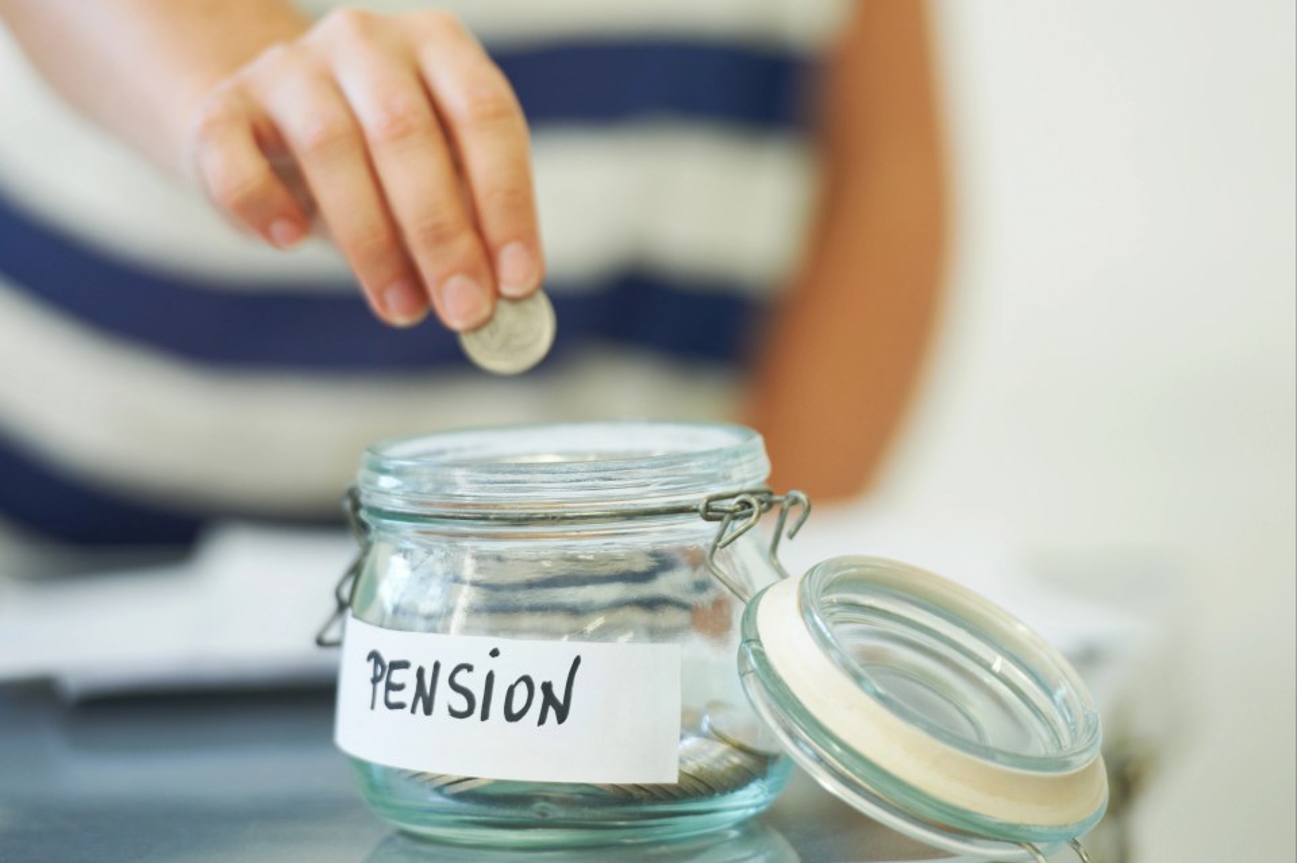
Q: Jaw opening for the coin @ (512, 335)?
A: About 26 mm.
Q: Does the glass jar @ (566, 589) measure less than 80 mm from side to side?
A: No.
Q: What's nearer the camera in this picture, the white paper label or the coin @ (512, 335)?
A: The white paper label.
